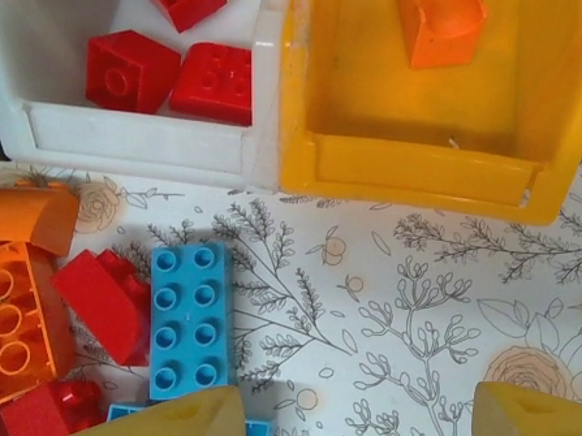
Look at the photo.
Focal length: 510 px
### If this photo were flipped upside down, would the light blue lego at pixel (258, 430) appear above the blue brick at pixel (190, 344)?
yes

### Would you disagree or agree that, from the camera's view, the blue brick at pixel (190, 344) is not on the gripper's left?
disagree

